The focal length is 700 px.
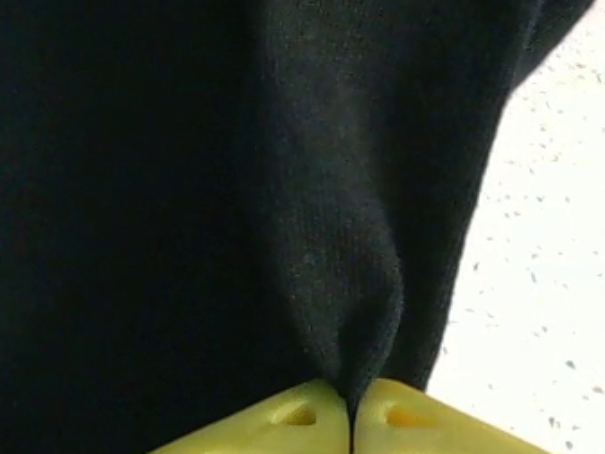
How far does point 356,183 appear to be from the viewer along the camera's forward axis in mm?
99

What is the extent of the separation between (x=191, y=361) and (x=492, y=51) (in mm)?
76

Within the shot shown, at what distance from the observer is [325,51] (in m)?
0.094

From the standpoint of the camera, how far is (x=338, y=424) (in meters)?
0.079

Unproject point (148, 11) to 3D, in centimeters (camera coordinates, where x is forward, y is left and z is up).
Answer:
(15.7, 3.5, 4.9)

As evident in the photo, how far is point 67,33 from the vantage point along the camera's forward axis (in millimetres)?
144

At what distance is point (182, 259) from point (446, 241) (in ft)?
0.177

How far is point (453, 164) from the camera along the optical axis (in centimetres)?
10.3

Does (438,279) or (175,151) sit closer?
(438,279)

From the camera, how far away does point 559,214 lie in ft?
0.663

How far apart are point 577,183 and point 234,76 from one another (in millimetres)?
116

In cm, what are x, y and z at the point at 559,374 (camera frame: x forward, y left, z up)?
(17.6, -6.5, -3.7)

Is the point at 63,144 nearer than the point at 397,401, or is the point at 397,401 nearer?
the point at 397,401

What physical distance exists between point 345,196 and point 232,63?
7.7cm

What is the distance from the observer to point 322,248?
96 mm

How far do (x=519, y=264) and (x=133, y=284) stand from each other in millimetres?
104

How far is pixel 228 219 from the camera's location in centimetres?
14.6

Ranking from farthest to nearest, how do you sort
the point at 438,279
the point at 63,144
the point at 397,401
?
the point at 63,144
the point at 438,279
the point at 397,401

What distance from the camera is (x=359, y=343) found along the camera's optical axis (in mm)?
96

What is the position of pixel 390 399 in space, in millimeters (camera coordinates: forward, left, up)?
(85, -11, -20)

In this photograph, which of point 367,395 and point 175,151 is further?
point 175,151

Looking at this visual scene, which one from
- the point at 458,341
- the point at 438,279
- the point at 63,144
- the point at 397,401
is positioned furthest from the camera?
the point at 458,341

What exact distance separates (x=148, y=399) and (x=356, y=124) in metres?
0.061
